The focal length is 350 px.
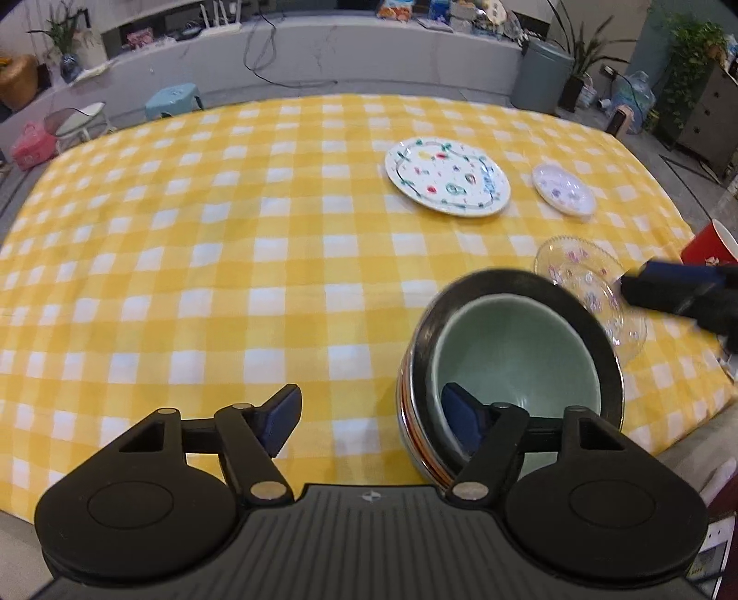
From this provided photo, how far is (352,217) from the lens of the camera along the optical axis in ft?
1.066

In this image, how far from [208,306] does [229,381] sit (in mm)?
69

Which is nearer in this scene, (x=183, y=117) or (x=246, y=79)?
(x=183, y=117)

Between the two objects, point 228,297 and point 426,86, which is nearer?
point 228,297

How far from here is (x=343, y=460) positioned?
0.698 ft

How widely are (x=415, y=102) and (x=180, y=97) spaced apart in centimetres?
107.0

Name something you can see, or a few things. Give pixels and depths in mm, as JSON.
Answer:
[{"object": "larger dark bowl", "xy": [595, 323], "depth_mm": 170}, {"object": "small white plate", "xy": [563, 190], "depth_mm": 389}]

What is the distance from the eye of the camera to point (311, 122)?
1.376 ft

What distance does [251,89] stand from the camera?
131.0 centimetres

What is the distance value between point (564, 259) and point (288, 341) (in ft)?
0.928

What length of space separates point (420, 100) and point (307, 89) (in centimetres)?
111.2

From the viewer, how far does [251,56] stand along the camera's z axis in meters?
1.180

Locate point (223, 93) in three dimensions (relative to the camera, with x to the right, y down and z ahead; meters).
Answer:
(-0.689, -1.003, 1.282)

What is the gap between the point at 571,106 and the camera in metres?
1.531

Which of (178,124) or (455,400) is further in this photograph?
(178,124)

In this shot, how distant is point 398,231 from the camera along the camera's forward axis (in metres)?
0.321

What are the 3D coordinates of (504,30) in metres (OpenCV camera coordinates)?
(0.705, -1.457, 1.264)

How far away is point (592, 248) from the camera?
0.335 m
